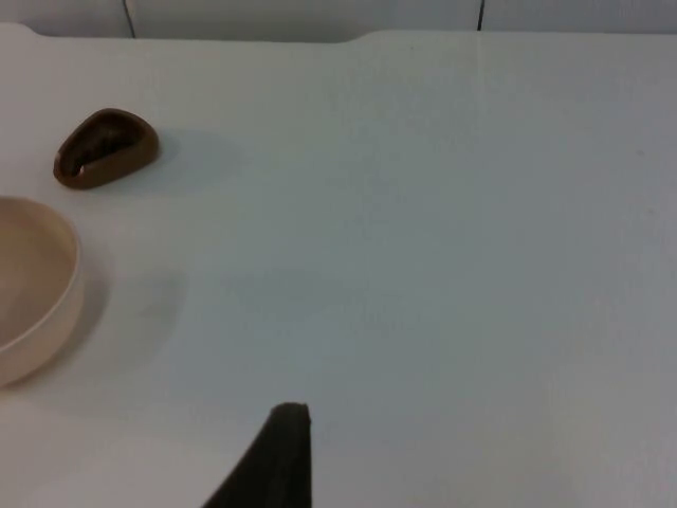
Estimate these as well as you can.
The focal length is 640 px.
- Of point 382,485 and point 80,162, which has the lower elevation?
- point 382,485
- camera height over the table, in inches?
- 15.0in
